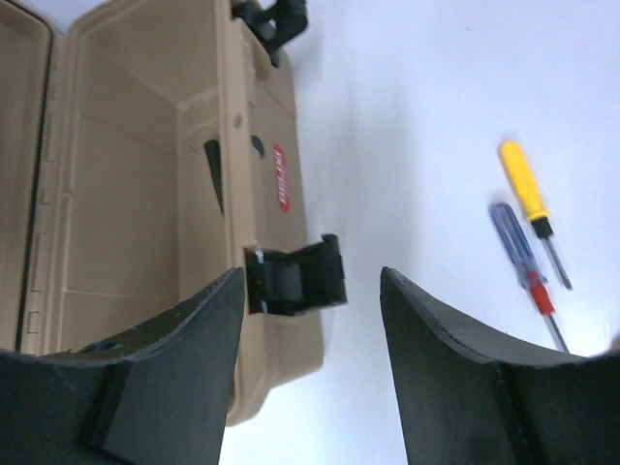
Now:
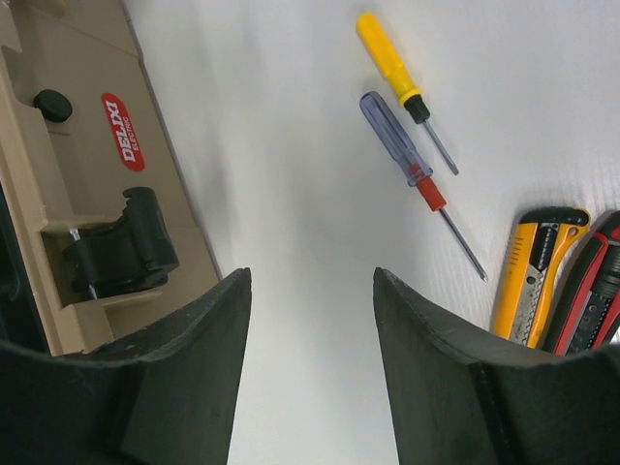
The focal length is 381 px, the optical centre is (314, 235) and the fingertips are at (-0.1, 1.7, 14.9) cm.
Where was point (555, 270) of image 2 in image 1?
out of view
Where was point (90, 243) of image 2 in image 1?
[272, 267]
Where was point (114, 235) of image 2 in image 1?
[285, 264]
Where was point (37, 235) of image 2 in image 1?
[241, 250]
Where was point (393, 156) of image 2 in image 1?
[513, 260]
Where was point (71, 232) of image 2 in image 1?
[256, 254]
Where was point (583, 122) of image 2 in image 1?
out of view
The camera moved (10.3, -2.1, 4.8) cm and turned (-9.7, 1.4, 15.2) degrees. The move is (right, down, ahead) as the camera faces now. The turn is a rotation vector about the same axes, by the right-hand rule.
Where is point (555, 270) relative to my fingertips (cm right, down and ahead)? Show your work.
Match in image 1: out of view, so can't triangulate
Estimated depth ≈ 24.7 cm
Right of the camera ≈ 15.9 cm
Down from the camera ≈ 2.3 cm
Offset = (right, down, depth) − fingertips = (15.9, 2.3, 24.7) − (-0.1, 1.7, 14.9) = (16.0, 0.6, 9.8) cm
Between the fingers? no
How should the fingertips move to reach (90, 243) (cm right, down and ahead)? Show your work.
Match in image 1: (272, 267)
Lens distortion: small
Corrected for the turn = (272, 267) rotated by (9.7, -1.4, -15.2) degrees = (264, 214)
Shift in x = 264 − 90 = 174 px
Pixels from centre = 264 − 314 = -50 px
Depth = (focal length × move right − pixels from centre × move ahead) ÷ shift = (381 × 10.3 − (-50) × 4.8) ÷ 174 = (3924.3 − (-240)) ÷ 174 = 4164.3 ÷ 174 = 23.9 cm
Right of the camera = (x − centre x) × depth ÷ focal length = (90 − 314) × 23.9 ÷ 381 = -14.1 cm
Down from the camera = (y − centre y) × depth ÷ focal length = (243 − 235) × 23.9 ÷ 381 = 0.5 cm
Offset = (right, down, depth) − fingertips = (-14.1, 0.5, 23.9) − (-0.1, 1.7, 14.9) = (-14.0, -1.2, 9.0) cm
Between the fingers? no
